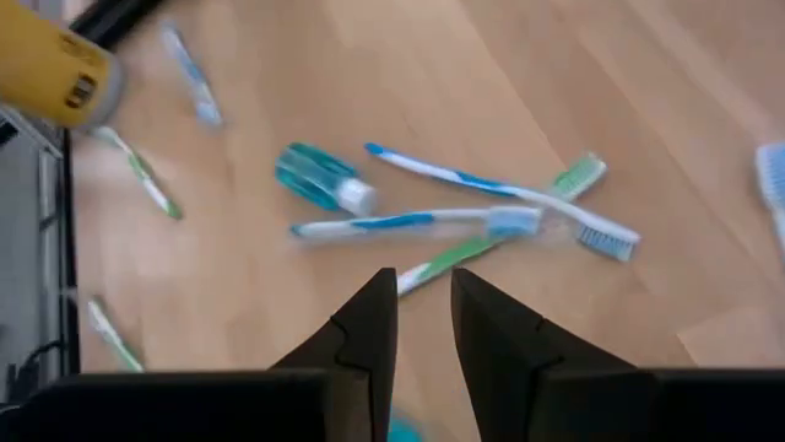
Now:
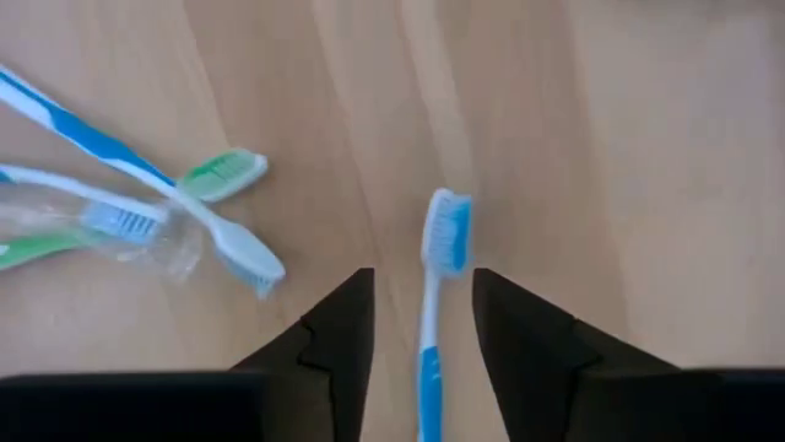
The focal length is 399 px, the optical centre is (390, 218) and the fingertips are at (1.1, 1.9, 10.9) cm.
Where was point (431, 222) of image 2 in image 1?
[765, 168]
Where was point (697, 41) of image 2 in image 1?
out of view
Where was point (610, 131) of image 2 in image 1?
out of view
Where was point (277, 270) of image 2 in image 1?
[634, 235]
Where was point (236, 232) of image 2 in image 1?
[594, 215]
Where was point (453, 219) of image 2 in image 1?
[780, 159]
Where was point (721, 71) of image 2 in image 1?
out of view
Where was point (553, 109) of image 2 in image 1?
out of view
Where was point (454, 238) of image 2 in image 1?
out of view
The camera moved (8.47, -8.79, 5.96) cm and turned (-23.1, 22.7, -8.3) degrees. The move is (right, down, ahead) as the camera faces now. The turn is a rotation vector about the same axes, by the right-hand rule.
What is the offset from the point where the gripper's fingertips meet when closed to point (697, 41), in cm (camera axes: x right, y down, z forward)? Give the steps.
Match in image 1: out of view, so can't triangulate
Depth by eye ≈ 14.5 cm
Right of the camera ≈ 11.3 cm
Down from the camera ≈ -6.5 cm
Offset = (right, down, depth) − fingertips = (11.3, -6.5, 14.5) − (1.1, 1.9, 10.9) = (10.2, -8.4, 3.6) cm
Would closing now pinch that exact spot? no
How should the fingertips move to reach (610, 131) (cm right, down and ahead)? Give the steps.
Match in image 1: out of view, so can't triangulate
Depth by eye ≈ 15.1 cm
Right of the camera = (x − centre x) × depth ÷ focal length = (610 − 390) × 15.1 ÷ 399 = 8.3 cm
Down from the camera = (y − centre y) × depth ÷ focal length = (131 − 218) × 15.1 ÷ 399 = -3.3 cm
Offset = (right, down, depth) − fingertips = (8.3, -3.3, 15.1) − (1.1, 1.9, 10.9) = (7.2, -5.2, 4.2) cm
Would closing now pinch that exact spot? no
